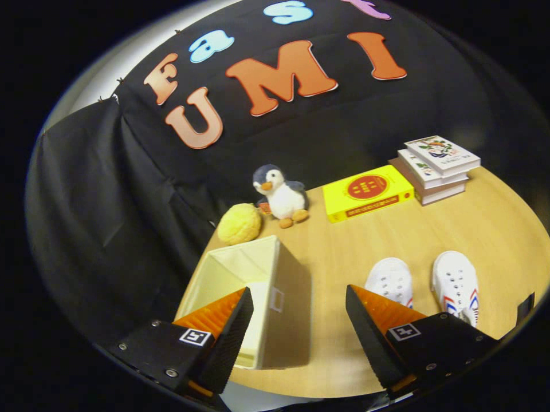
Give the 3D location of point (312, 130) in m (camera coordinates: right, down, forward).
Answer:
(0.141, -0.346, 0.684)

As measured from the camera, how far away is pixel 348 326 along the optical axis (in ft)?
0.802

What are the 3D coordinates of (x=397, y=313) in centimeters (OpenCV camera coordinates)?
(7.2, 7.5, 7.8)

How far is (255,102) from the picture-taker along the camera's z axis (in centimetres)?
64.9

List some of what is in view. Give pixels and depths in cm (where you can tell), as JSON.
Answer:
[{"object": "plush penguin toy", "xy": [281, 195], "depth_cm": 58.4}, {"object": "flat yellow book", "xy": [368, 193], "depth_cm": 48.8}, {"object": "fluffy yellow ball", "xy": [239, 224], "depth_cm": 60.3}, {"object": "wooden table", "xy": [495, 229]}, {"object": "cream fabric storage box", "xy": [258, 297], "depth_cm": 39.9}]

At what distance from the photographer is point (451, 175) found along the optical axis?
31.6cm

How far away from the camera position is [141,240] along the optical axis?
0.840 metres

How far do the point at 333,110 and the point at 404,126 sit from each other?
0.981ft

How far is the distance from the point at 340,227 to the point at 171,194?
0.944 meters

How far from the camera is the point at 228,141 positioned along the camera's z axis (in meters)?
0.802

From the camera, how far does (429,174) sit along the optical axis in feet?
1.210

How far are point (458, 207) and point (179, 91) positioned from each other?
1.182m

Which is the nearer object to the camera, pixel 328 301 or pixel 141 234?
pixel 328 301

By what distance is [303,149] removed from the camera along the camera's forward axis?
0.748 m

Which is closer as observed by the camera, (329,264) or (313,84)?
(329,264)

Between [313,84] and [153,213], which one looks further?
[153,213]

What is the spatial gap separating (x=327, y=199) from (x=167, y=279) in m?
1.010

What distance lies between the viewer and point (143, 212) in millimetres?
899
